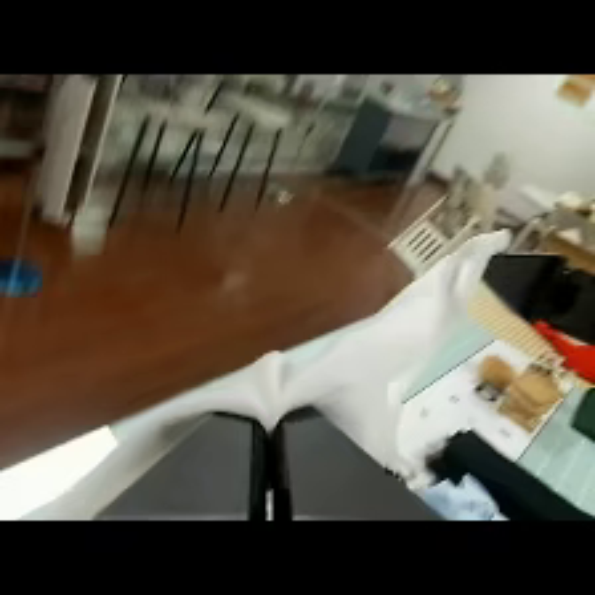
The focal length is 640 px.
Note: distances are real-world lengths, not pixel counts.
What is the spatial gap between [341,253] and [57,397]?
262.2 centimetres

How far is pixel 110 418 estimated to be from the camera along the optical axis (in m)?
2.196

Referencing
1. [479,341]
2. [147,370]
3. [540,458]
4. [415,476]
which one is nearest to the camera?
[415,476]

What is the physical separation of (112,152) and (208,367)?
127.7cm

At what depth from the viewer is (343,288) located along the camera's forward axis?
3.969 m

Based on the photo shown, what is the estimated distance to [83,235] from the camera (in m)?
3.180

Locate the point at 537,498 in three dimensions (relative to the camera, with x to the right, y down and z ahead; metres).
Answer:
(0.498, 0.364, 1.218)

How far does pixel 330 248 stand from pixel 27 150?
220.9cm

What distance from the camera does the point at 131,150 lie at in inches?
129.26

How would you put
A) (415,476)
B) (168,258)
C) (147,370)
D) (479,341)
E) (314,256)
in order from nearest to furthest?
(415,476), (479,341), (147,370), (168,258), (314,256)

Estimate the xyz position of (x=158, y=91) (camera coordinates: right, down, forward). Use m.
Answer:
(-0.580, -1.057, 3.118)

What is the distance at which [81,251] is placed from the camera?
9.897ft

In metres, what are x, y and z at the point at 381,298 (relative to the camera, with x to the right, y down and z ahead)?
(0.663, -0.056, 4.059)

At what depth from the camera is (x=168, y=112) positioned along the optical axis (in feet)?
10.222

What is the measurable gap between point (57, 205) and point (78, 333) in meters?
0.699

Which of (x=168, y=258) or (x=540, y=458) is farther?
(x=168, y=258)

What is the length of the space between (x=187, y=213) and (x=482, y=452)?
289.1 centimetres

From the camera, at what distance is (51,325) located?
8.125 feet

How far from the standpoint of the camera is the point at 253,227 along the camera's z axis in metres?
4.120

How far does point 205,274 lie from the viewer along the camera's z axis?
10.939 ft

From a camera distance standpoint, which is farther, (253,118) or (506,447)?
(253,118)

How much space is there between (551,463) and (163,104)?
2467mm

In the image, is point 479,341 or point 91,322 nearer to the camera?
point 479,341
